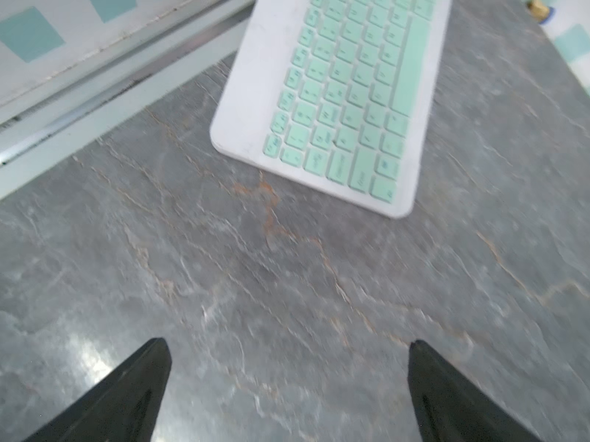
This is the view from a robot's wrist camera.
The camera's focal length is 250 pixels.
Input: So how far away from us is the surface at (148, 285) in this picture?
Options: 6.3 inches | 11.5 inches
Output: 6.3 inches
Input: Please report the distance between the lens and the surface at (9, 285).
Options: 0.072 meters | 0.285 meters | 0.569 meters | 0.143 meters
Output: 0.143 meters
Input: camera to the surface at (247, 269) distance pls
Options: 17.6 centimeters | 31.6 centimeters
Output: 17.6 centimeters
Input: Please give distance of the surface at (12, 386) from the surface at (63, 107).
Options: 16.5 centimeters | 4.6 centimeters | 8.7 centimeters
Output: 16.5 centimeters
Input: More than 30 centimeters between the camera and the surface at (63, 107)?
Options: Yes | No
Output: No
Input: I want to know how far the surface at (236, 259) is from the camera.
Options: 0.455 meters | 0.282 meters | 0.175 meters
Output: 0.175 meters
